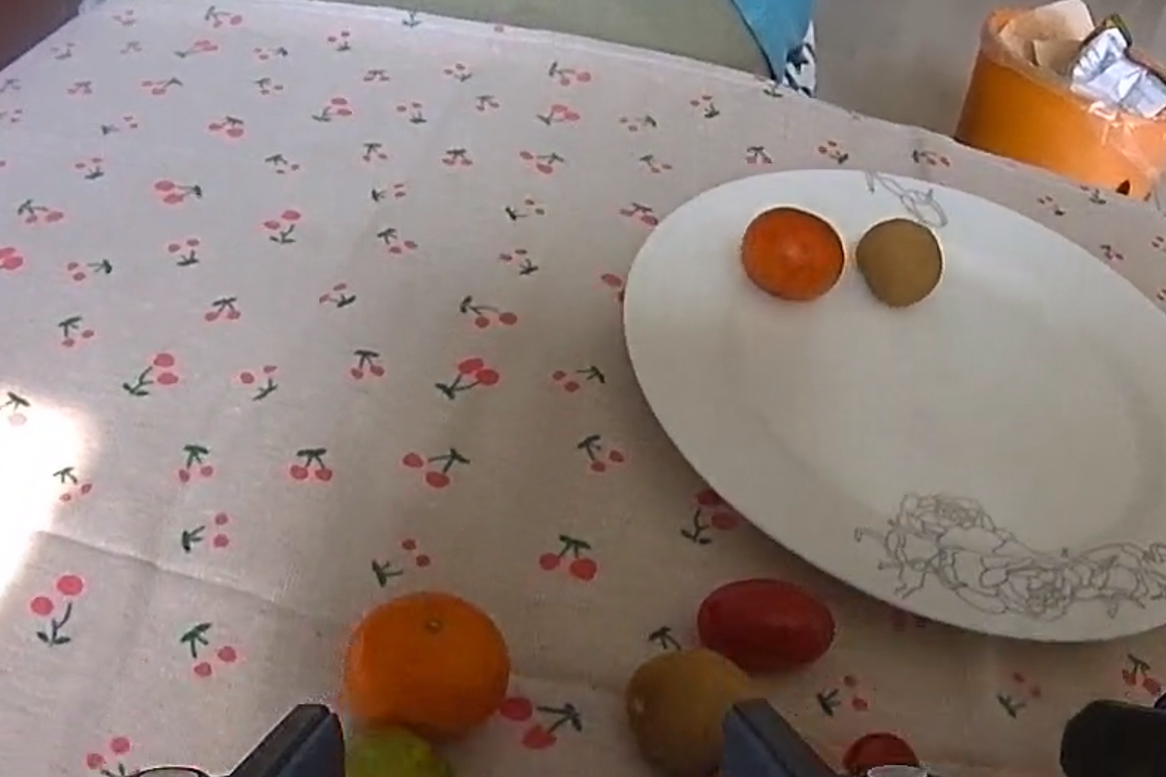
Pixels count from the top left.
The red tomato at (765, 626) is placed, relative to the plate at (1055, 474), to the left in this shot.
Considering only the image's vertical axis, the way the red tomato at (765, 626) lies from the cherry-print cloth at (89, 326) is down.
If the robot picked up the cherry-print cloth at (89, 326), it would carry it to the plate at (1055, 474) by moving it to the right in the frame.
